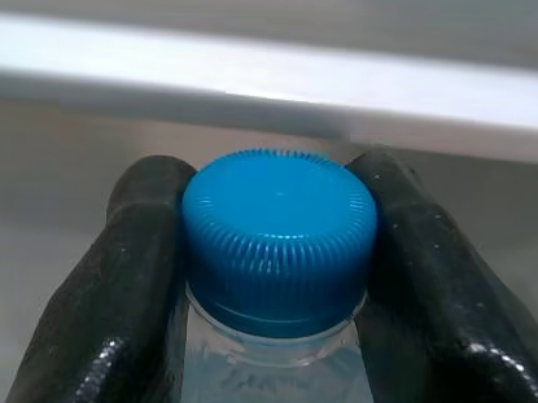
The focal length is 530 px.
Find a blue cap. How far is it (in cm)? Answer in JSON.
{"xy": [281, 222], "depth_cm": 7.4}
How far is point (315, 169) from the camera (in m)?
0.087
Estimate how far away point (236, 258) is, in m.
0.071
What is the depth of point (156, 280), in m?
0.063
